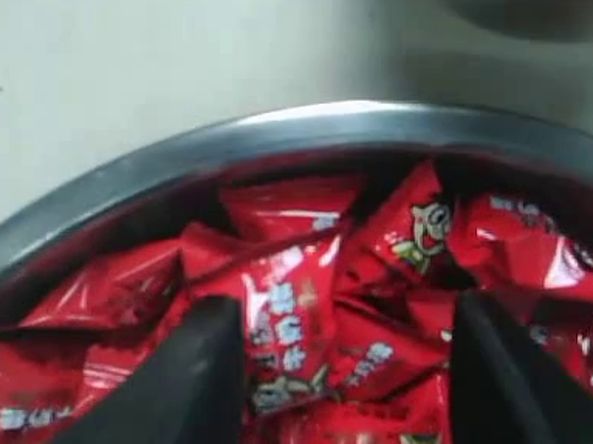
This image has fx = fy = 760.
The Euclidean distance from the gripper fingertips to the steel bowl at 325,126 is 0.038 metres.
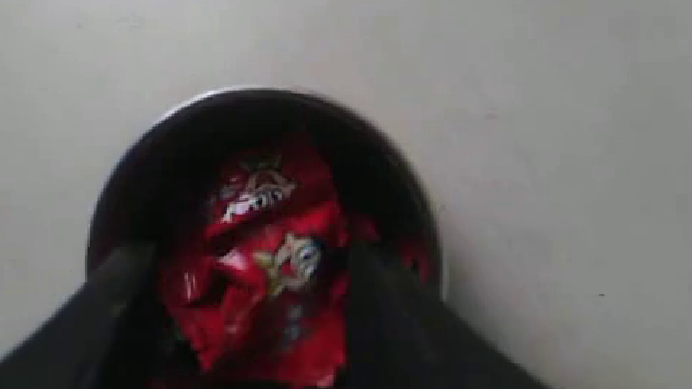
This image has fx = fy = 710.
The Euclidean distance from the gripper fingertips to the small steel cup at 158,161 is 0.038 metres.
